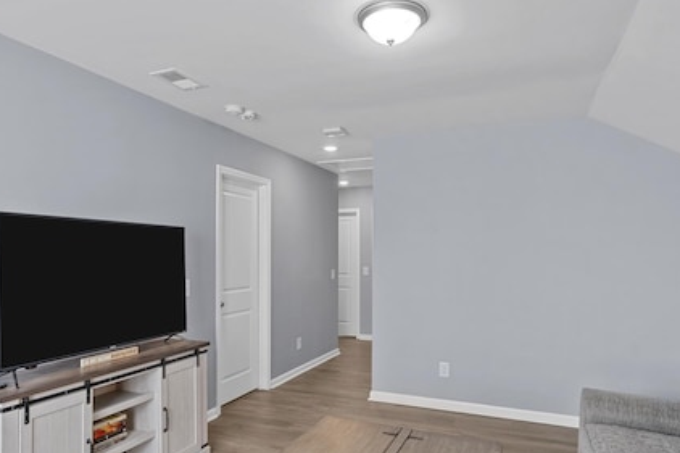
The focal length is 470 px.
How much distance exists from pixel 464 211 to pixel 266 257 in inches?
77.7

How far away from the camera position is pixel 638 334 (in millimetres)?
3698

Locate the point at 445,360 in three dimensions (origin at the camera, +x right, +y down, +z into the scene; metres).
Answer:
(0.93, 1.20, 4.19)

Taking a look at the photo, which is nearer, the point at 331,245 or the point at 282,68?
the point at 282,68

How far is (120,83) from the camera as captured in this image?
124 inches

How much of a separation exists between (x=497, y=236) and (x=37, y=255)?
3.36m

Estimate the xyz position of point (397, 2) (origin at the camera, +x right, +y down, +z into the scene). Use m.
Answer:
(0.25, -0.97, 2.14)

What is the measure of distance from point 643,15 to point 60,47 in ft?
9.53

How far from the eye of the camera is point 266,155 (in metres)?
4.79

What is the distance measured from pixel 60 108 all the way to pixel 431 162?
2921 millimetres

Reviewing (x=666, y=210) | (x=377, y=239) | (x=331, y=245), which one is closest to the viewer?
(x=666, y=210)

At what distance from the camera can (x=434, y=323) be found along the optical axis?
4.26 meters

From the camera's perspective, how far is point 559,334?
3.89m

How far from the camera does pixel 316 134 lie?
4397 mm

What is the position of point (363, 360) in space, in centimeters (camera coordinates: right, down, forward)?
(30, 176, 613)

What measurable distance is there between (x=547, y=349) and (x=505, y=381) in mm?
441

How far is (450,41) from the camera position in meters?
2.53

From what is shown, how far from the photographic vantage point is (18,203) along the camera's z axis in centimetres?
250

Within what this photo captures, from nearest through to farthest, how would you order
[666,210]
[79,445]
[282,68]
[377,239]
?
1. [79,445]
2. [282,68]
3. [666,210]
4. [377,239]

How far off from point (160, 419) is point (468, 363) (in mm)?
2578

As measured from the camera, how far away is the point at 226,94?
333 centimetres

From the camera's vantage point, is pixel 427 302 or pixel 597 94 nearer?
pixel 597 94
